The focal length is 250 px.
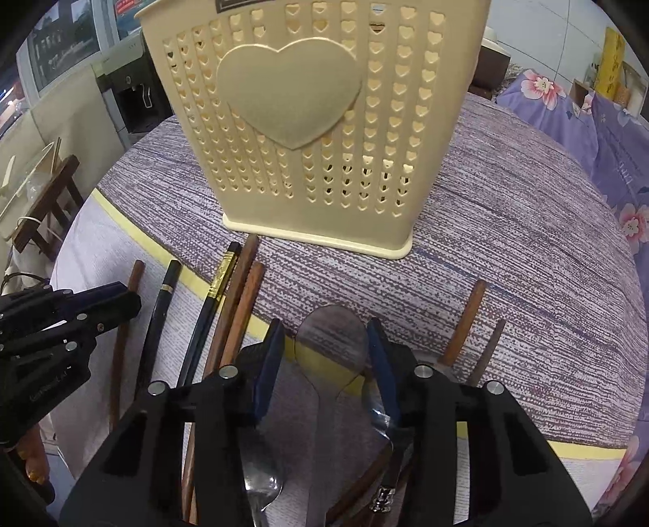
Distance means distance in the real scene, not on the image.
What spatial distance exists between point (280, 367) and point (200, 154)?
4.84 inches

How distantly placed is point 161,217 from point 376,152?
0.185 metres

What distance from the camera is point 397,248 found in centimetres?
14.8

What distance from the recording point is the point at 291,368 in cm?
11.8

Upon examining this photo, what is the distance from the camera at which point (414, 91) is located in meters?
0.066

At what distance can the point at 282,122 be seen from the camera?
0.090 meters

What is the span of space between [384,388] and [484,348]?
3.17 inches

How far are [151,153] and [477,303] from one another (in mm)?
384

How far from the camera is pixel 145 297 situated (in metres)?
0.139

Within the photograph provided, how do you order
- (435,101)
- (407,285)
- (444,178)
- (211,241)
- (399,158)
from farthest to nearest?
(444,178)
(211,241)
(407,285)
(399,158)
(435,101)

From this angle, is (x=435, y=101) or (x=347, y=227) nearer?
(x=435, y=101)

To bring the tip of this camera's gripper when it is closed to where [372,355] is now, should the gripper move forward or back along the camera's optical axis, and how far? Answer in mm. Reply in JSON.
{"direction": "back", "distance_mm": 27}

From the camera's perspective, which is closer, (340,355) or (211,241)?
(340,355)

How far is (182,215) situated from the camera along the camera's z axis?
0.180 metres

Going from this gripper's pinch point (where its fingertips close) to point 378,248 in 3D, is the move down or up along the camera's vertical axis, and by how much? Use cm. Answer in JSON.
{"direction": "up", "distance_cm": 4.4}

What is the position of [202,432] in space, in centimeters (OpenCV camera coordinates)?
(-3.3, 4.6, 4.9)

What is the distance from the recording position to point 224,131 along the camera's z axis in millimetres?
100

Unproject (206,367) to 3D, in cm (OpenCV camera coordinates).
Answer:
(-6.2, 5.5, 11.2)

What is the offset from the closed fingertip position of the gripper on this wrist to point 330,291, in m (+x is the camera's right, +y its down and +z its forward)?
(0.002, -0.019, 0.012)

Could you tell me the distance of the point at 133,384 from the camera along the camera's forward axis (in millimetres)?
106

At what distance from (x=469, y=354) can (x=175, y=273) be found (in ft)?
0.620

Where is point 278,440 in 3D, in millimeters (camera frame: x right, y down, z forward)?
(-23, 87, 97)

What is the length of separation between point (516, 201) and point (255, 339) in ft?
0.820

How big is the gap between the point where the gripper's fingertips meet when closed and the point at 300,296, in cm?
2.5

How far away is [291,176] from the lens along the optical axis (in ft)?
0.388

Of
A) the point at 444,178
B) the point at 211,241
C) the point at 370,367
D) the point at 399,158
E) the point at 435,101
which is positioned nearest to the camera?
the point at 435,101
